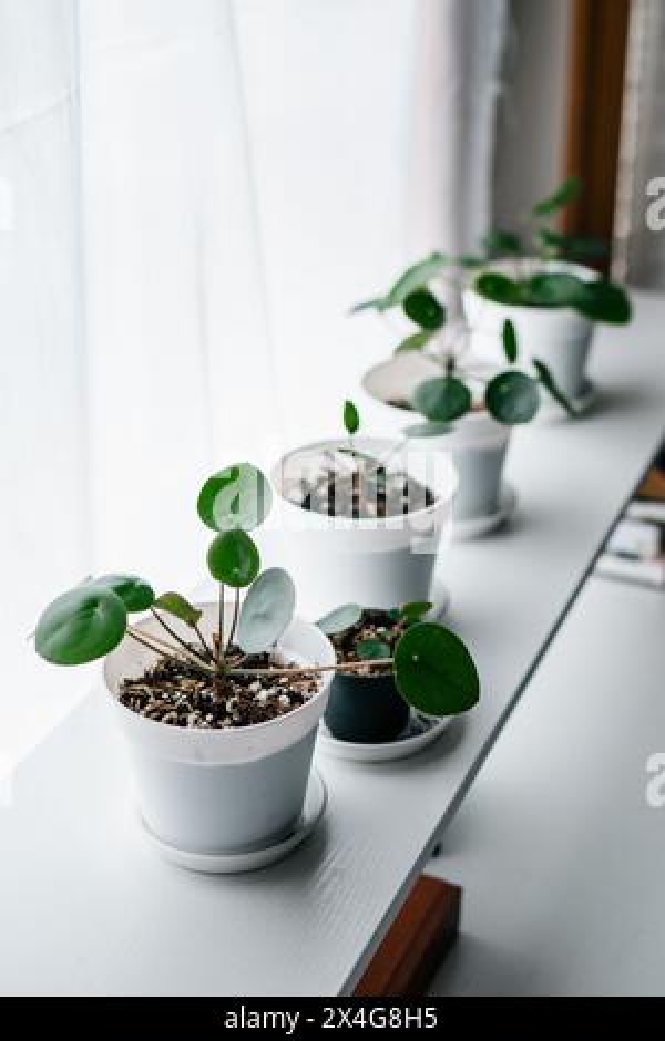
Can you estimate how long the pot rim at [231, 729] is? Round it. 12 centimeters
Across, is the potted plant at [227, 681] bigger than 10 centimeters? yep
From this vantage point, how far off is the potted plant at [227, 681]? Round it. 114 centimeters
